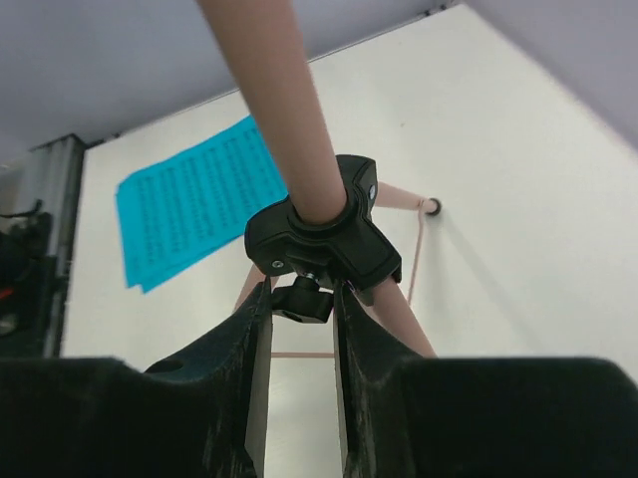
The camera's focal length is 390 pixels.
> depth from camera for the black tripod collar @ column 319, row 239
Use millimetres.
143 millimeters
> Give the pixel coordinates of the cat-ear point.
I can't tell, because I don't see any cat-ear point.
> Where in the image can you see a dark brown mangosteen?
I'd need a view that shows the dark brown mangosteen, and this one doesn't.
